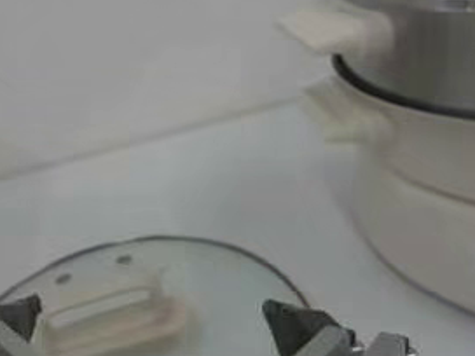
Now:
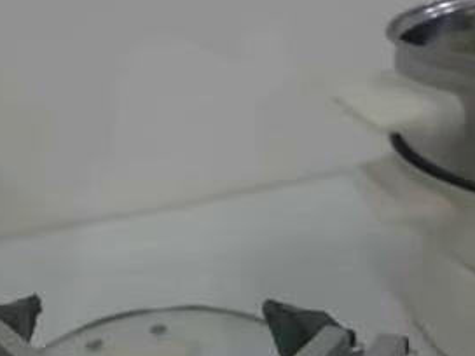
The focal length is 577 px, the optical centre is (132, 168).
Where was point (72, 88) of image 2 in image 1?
[26, 31]
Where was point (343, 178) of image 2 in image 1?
[297, 106]
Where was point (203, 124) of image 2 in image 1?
[159, 60]
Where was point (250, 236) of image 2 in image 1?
[210, 167]
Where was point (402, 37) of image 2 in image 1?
out of view
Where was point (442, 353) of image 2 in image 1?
[386, 261]
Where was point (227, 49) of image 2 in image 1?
out of view
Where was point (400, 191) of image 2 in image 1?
[340, 111]
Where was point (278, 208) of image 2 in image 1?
[236, 138]
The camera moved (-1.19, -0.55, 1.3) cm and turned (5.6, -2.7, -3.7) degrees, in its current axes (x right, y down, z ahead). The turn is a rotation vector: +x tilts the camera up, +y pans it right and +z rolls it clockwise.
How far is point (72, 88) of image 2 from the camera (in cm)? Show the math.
In image 1: (26, 31)
Lens distortion: small
Without the rotation = (26, 31) rotated by (-5.6, 2.7, 3.7) degrees = (63, 85)
Disparity in x = 63 - 72 = -9 px, too small to triangulate
Depth by eye: about 65.1 cm
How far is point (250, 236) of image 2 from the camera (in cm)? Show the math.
In image 1: (210, 167)
Lens distortion: small
Without the rotation = (210, 167) rotated by (-5.6, 2.7, 3.7) degrees = (236, 230)
Disparity in x = 236 - 250 = -14 px
Pixels from centre = 236 - 132 = 104 px
Depth = (focal length * move right - pixels from centre * move ahead) / disparity = (577 * (-1.19) - 104 * 1.3) / (-14) = (-686.63 - 135.2) / (-14) = -821.83 / (-14) = 58.7 cm
